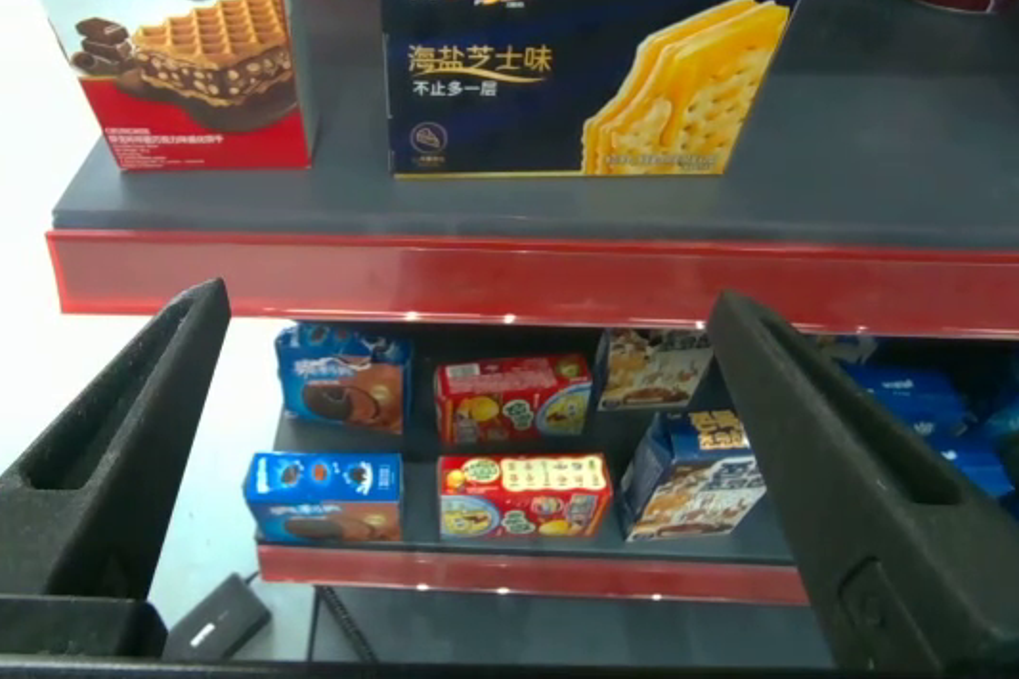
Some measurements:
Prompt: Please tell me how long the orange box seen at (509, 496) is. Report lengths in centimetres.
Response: 14.6 cm.

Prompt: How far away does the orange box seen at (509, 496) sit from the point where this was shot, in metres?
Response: 0.551 m.

